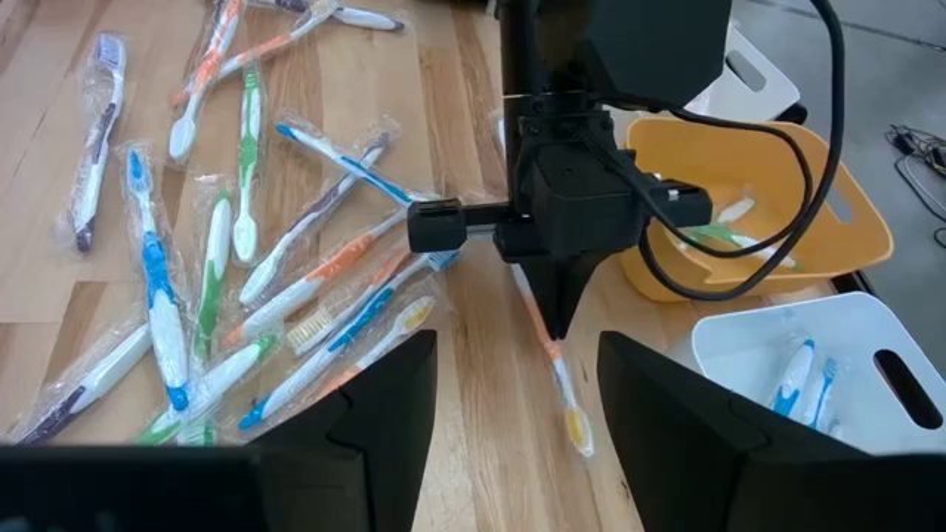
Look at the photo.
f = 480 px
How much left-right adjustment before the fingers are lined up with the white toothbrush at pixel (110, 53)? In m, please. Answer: Left: 0.28 meters
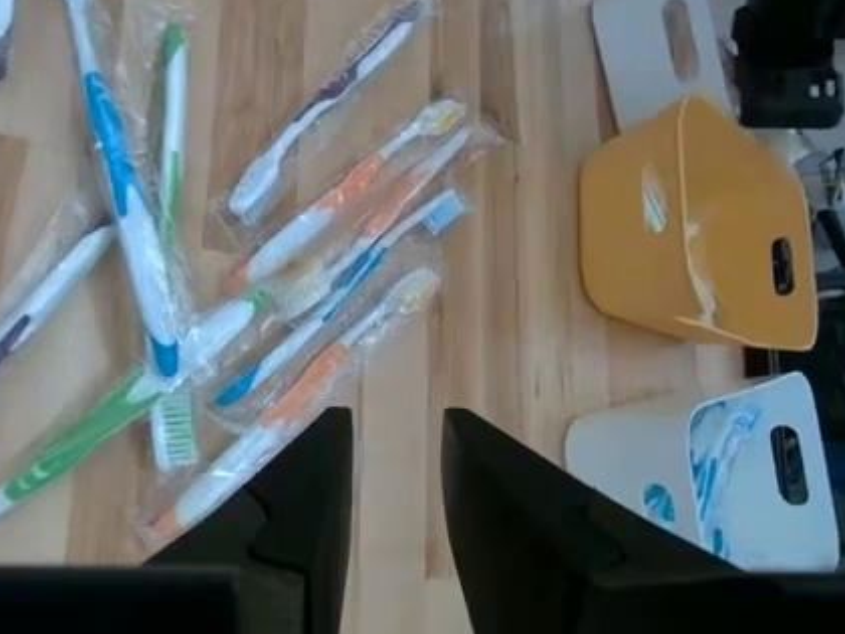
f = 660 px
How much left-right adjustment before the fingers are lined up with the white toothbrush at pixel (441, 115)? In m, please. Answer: Right: 0.05 meters
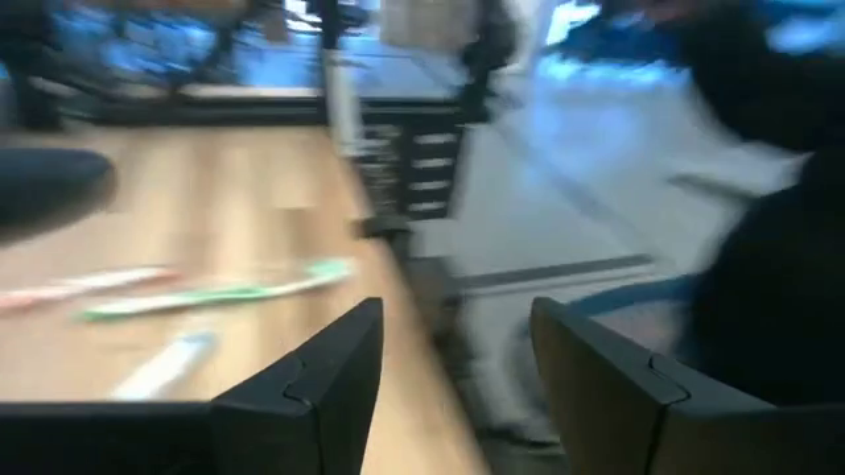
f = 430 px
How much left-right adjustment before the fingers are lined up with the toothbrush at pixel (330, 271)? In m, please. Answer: Left: 0.09 meters
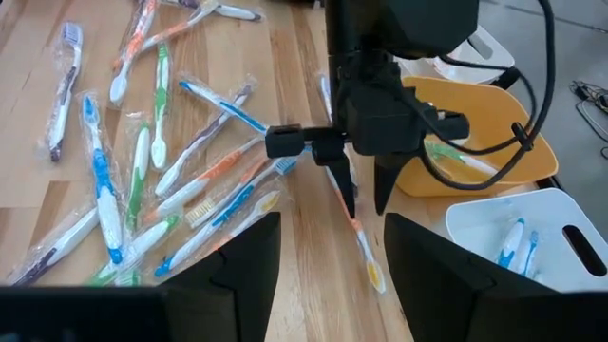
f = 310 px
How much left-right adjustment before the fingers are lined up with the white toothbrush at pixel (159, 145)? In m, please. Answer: Left: 0.16 meters
